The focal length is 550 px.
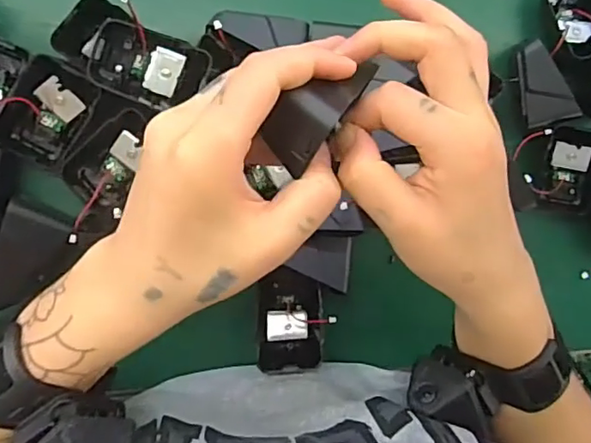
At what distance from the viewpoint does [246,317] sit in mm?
381

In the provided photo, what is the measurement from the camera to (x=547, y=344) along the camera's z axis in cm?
29.0

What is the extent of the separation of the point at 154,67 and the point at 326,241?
0.520 feet

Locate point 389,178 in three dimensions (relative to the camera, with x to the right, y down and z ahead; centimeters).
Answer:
(4.2, -2.0, 23.7)

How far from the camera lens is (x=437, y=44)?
22.5cm

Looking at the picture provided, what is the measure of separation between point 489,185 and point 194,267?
12.7 cm

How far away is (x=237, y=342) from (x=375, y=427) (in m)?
0.119

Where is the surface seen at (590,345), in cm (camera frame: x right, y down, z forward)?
(24.7, 10.1, 44.7)

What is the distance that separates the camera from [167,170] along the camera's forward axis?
0.709 ft

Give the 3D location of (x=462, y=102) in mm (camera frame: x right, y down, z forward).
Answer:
(73, -52, 225)

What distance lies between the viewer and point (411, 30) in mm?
227

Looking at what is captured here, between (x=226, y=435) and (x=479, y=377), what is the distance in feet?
0.445

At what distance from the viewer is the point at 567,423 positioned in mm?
336

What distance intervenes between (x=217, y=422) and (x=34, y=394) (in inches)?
3.68

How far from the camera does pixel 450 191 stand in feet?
0.749

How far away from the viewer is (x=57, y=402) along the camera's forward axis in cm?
27.7

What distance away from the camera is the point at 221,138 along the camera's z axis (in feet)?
0.681
